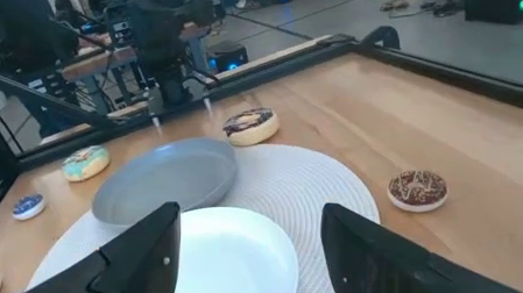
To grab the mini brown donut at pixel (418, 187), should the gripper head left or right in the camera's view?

Right

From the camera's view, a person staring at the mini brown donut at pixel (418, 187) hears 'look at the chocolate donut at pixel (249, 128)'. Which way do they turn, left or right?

Left

